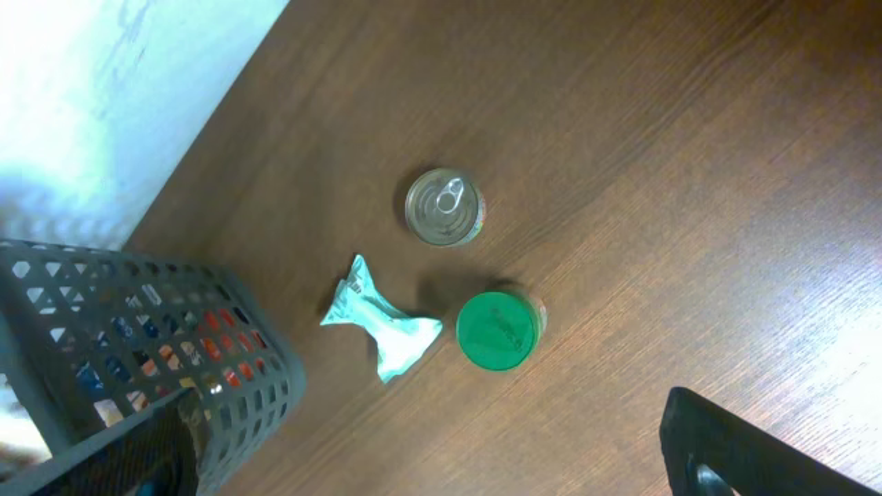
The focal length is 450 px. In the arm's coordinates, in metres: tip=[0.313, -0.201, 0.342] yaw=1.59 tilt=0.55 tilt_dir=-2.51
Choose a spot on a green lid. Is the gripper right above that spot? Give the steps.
Green lid: pixel (498, 323)
Spot straight below the gripper: (560, 286)
Offset right in the picture ~ -0.043 m
Offset up in the picture ~ -0.024 m
Picture right, in the arm's axes = (cos(yaw), sin(yaw)) = (cos(1.59), sin(1.59)) = (-0.019, 1.000)
Picture up, in the arm's axes = (-sin(yaw), cos(yaw)) = (-1.000, -0.019)
Move = offset right * picture right + offset up * picture up = -0.043 * (-0.019, 1.000) + (-0.024) * (-1.000, -0.019) = (0.025, -0.043) m
Target = tip + move = (0.313, -0.201) + (0.025, -0.043) = (0.338, -0.244) m
Distance to move = sqrt(0.025**2 + (-0.043)**2) = 0.050 m
Lined up (within 0.02 m)? 0.050 >= 0.02, so no
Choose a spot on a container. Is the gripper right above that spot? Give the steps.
Container: pixel (445, 208)
Spot straight below the gripper: (560, 286)
Offset right in the picture ~ -0.106 m
Offset up in the picture ~ 0.075 m
Picture right, in the arm's axes = (cos(yaw), sin(yaw)) = (cos(1.59), sin(1.59)) = (-0.019, 1.000)
Picture up, in the arm's axes = (-sin(yaw), cos(yaw)) = (-1.000, -0.019)
Move = offset right * picture right + offset up * picture up = -0.106 * (-0.019, 1.000) + 0.075 * (-1.000, -0.019) = (-0.073, -0.107) m
Target = tip + move = (0.313, -0.201) + (-0.073, -0.107) = (0.240, -0.308) m
Distance to move = sqrt((-0.073)**2 + (-0.107)**2) = 0.130 m
Lined up (within 0.02 m)? 0.130 >= 0.02, so no
